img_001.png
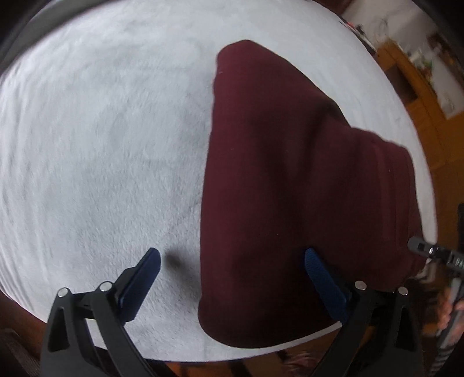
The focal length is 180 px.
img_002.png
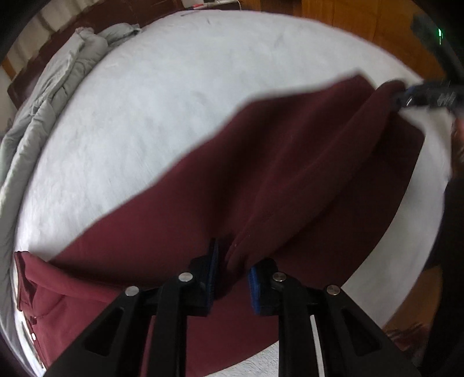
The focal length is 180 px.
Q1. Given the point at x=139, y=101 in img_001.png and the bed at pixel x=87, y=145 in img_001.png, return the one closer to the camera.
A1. bed at pixel x=87, y=145 in img_001.png

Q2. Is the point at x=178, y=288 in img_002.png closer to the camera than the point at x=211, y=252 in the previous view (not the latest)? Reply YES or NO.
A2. YES

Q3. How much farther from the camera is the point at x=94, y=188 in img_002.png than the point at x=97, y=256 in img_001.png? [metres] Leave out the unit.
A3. 0.098

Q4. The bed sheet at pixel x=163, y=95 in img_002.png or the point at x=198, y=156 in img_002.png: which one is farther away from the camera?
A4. bed sheet at pixel x=163, y=95 in img_002.png

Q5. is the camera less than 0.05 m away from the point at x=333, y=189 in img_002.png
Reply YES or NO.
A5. NO

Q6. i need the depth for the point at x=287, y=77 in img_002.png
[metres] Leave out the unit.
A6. 0.202

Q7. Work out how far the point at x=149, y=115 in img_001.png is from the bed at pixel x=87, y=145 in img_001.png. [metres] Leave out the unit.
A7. 0.071

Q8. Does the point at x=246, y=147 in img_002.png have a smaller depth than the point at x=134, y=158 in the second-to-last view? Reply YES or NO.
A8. NO

